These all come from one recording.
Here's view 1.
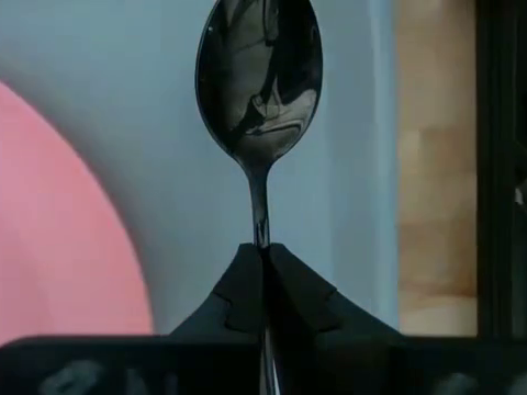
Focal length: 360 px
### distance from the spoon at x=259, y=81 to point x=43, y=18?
That's roughly 4.1 in.

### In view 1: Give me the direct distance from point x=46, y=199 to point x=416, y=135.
Just about 6.8 in.

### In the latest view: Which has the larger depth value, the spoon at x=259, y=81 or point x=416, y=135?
I'd go with point x=416, y=135.

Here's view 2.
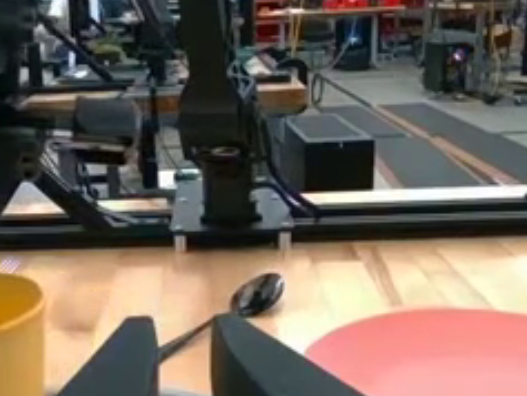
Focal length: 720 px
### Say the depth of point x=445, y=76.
It's roughly 247.5 in from the lens.

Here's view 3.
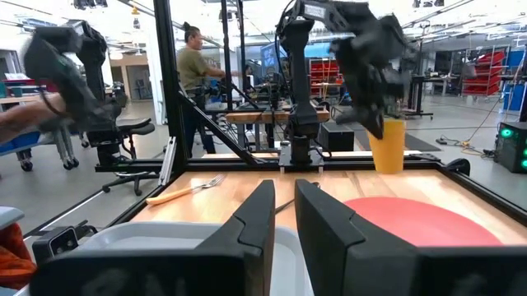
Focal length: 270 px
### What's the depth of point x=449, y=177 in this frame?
Depth: 26.2 in.

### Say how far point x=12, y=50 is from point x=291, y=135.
I'd say 233.2 in.

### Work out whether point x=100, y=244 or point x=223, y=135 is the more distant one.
Point x=223, y=135 is further away.

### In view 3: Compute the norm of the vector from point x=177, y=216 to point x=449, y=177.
About 26.3 in.

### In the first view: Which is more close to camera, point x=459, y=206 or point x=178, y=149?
point x=178, y=149

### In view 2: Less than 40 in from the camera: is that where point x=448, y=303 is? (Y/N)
Y

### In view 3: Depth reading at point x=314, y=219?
Looks like 3.1 in.

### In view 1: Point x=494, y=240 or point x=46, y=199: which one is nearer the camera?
That's point x=46, y=199.

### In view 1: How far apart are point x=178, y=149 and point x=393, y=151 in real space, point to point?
Straight line: 4.1 in.

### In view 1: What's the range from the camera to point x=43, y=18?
I'd say 5.2 in.

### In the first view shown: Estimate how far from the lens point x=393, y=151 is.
7.0 in.

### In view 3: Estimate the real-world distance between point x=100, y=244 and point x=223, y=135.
The distance is about 17.5 in.

